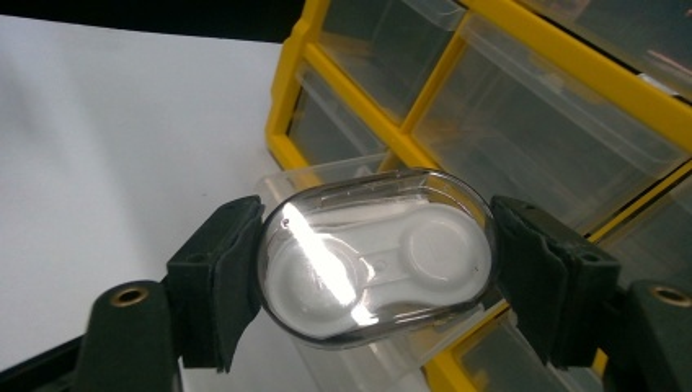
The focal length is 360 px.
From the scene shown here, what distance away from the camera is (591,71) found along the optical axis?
15.3 cm

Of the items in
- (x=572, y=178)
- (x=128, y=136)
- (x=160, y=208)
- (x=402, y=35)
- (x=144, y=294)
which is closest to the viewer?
(x=144, y=294)

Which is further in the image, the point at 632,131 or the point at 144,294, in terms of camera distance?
the point at 632,131

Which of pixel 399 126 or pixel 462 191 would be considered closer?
pixel 462 191

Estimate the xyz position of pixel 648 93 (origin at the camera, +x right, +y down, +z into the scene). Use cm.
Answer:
(12.0, -4.0, 14.0)

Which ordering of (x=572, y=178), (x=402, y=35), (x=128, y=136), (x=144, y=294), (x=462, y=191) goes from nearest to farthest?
(x=144, y=294) → (x=462, y=191) → (x=572, y=178) → (x=402, y=35) → (x=128, y=136)

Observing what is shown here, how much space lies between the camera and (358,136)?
0.27 metres

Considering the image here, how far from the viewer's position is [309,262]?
0.08 meters

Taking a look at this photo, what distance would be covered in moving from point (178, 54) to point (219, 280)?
1.472 feet

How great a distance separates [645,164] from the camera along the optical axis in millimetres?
143

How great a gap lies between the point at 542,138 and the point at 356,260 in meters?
0.14

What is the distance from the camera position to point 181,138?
333mm

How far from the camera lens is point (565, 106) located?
0.16 meters

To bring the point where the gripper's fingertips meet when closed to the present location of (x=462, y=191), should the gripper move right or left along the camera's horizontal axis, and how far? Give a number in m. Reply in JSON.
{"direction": "right", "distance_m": 0.021}

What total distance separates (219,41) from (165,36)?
2.77 inches

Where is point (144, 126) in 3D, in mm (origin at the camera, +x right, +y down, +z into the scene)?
(-185, -63, 324)

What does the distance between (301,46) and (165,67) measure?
0.20 metres

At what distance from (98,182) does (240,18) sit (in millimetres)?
455

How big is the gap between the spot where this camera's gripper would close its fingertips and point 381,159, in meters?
0.14

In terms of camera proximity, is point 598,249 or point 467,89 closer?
point 598,249

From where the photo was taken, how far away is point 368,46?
252 millimetres

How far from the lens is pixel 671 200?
14.3cm

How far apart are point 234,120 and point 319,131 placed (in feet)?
0.39

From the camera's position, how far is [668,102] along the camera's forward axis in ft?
0.45

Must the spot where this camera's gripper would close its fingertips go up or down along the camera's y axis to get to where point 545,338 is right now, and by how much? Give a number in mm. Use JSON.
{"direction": "down", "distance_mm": 24}

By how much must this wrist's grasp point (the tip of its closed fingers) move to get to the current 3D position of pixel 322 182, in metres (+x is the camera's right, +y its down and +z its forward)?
(-0.023, -0.015, 0.107)

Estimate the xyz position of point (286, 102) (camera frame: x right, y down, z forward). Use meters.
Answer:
(-0.054, -0.086, 0.327)
